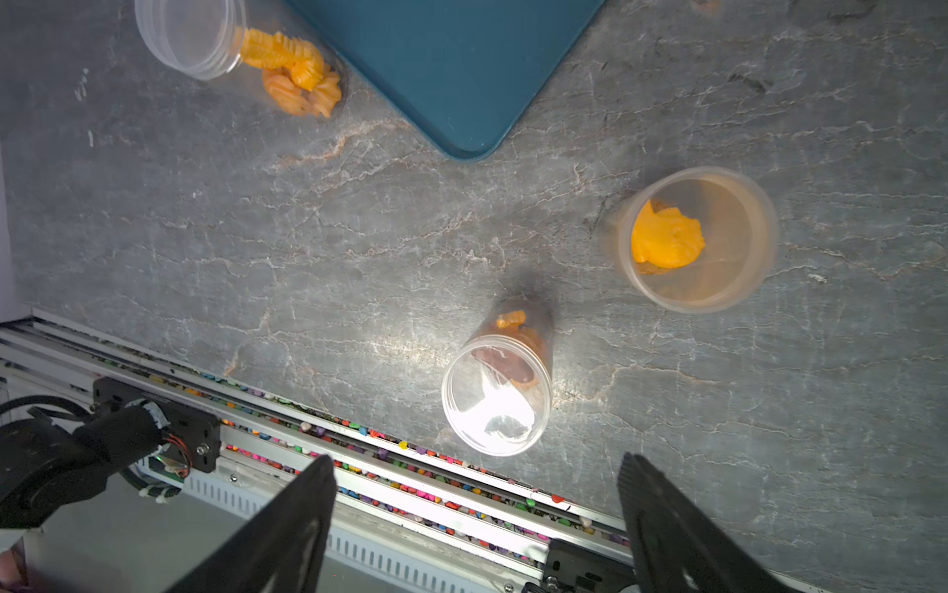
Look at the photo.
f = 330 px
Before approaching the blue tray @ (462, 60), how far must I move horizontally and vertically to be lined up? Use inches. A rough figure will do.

left 1 and up 5

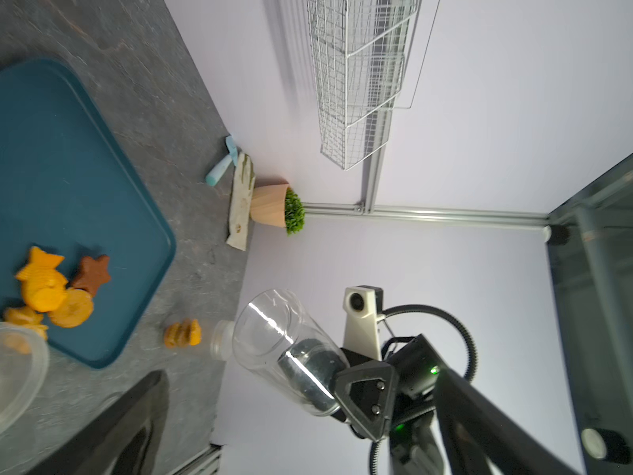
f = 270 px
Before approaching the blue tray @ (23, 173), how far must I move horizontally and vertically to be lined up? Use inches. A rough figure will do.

left 10 and up 1

